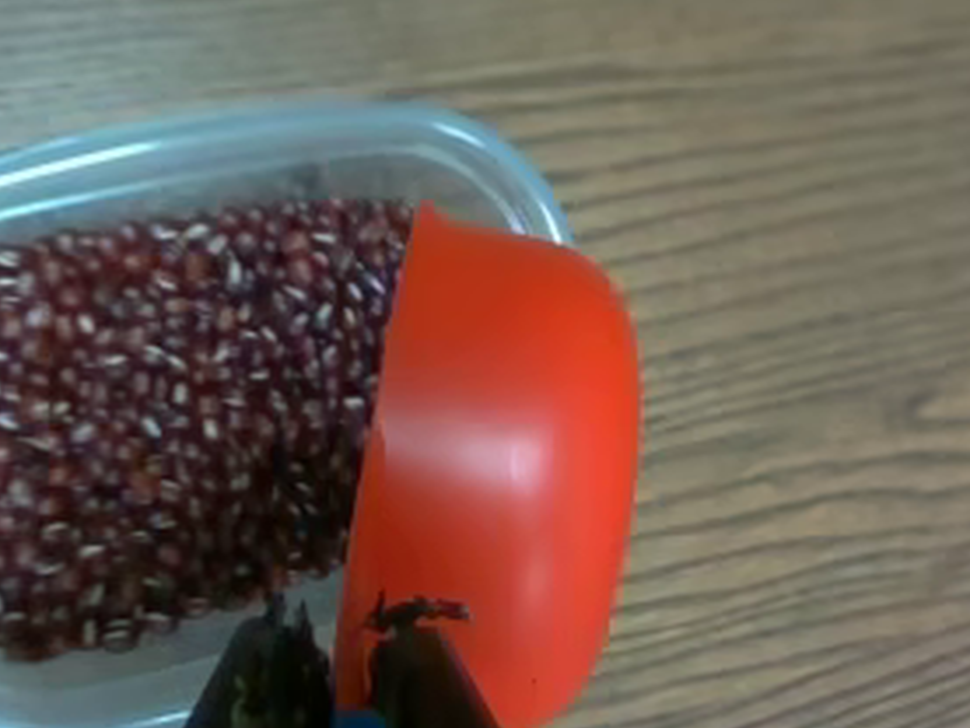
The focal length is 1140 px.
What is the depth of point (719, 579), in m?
0.33
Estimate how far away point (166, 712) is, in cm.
22.2
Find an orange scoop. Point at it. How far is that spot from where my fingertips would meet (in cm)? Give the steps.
Where the fingertips would meet: pixel (372, 682), depth ≈ 9.5 cm
Orange scoop: pixel (506, 425), depth ≈ 12.2 cm
Ahead = object depth - fingertip depth = 12.2 - 9.5 = 2.7 cm
Right of the fingertips ≈ 1.4 cm
Down from the fingertips ≈ -1.8 cm
Distance = √(ahead² + right² + down²) = √(2.7² + 1.4² + (-1.8)²) = 3.5 cm
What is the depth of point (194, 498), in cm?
25.4
